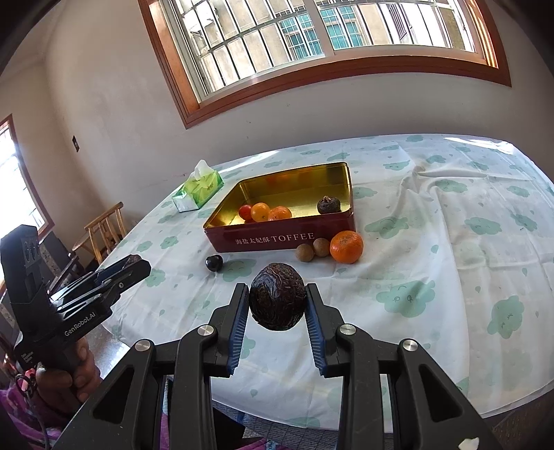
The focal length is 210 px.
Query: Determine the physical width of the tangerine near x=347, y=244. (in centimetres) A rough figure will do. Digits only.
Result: 4
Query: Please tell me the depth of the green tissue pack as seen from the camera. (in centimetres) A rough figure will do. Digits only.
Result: 56
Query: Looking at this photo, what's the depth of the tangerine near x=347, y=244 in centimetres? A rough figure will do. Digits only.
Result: 24
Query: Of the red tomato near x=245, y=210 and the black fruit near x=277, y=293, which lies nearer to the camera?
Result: black fruit
